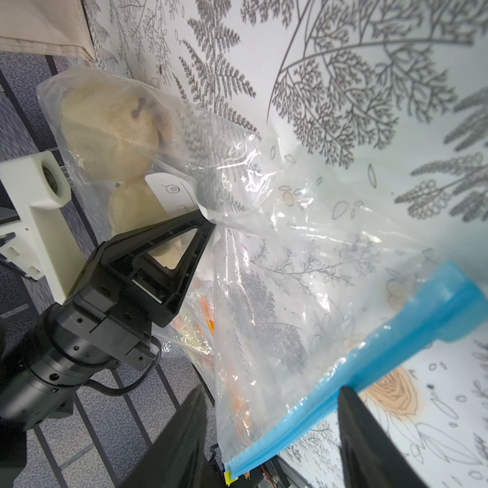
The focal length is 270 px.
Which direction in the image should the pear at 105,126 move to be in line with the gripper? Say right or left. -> right
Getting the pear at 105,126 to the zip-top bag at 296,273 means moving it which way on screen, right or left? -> right
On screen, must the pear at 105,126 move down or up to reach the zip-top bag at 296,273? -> down
